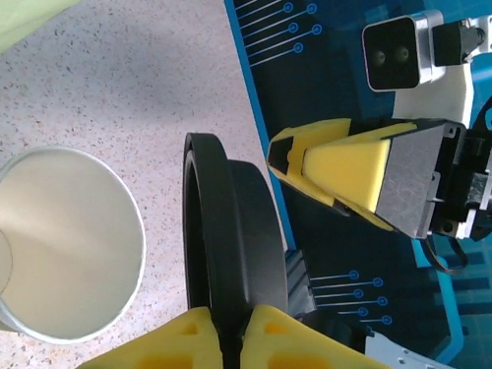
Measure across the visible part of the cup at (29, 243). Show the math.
Real size ≈ 7.6 cm
Endpoints: (12, 330), (48, 147)
Size in the image = √((48 - 12)² + (330 - 147)²) = 187 px
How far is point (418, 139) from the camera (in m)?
0.18
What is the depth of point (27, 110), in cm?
28.7
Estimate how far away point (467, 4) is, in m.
0.56
